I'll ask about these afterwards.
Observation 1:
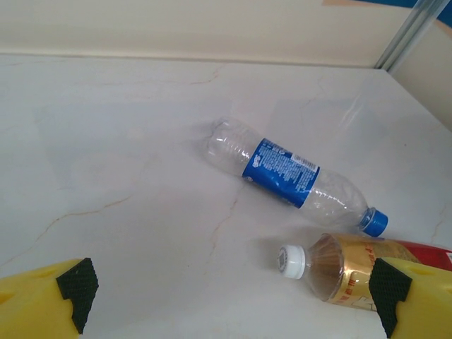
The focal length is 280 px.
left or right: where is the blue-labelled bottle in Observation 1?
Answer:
Right
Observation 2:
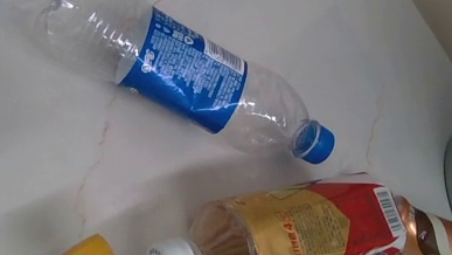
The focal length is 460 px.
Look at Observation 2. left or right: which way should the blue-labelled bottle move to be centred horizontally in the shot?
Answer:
Right
